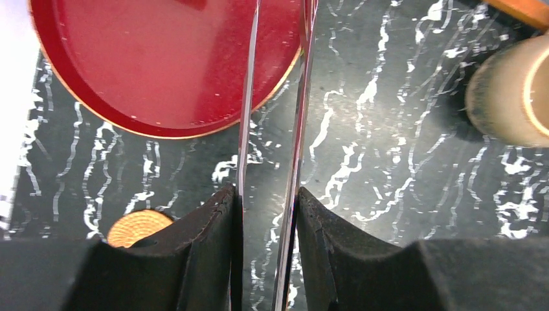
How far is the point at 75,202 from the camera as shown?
35.3 centimetres

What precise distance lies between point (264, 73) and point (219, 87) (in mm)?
54

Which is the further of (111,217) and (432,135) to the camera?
(111,217)

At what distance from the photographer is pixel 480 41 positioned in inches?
11.92

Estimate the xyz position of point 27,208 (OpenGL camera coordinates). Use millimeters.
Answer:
(-313, -66, -357)

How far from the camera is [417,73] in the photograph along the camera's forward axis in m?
0.311

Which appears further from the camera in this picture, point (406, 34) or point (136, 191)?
point (136, 191)

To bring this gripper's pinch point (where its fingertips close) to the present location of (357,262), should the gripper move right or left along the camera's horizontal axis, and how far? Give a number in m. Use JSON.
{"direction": "right", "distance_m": 0.017}

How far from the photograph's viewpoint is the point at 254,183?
0.338 metres

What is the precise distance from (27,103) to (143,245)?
15.14 inches

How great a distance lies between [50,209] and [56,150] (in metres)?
0.078

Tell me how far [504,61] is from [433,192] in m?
0.152

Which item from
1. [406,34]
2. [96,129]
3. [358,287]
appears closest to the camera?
[358,287]

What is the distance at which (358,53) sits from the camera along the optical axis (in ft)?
1.020

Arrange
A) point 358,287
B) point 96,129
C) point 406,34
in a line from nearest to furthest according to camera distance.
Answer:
1. point 358,287
2. point 406,34
3. point 96,129

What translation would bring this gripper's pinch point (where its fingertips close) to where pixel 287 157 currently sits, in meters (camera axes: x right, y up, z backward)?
(0.023, 0.019, -0.182)

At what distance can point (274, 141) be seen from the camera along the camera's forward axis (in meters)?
0.330

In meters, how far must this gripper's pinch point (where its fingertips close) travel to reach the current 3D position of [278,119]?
0.188

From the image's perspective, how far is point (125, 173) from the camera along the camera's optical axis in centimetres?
34.4

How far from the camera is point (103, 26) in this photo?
12.48 inches

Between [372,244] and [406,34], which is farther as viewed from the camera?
[406,34]

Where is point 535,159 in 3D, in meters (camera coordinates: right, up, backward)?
(0.306, -0.002, -0.318)

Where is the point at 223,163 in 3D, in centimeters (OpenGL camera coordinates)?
(-5.5, -0.6, -33.6)

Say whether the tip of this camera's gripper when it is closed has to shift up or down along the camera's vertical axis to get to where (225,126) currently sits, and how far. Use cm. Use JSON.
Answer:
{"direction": "up", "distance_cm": 5.2}

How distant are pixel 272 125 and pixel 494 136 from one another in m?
0.226

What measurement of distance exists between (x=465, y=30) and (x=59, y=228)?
54.2cm

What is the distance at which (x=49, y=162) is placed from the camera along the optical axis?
347 mm
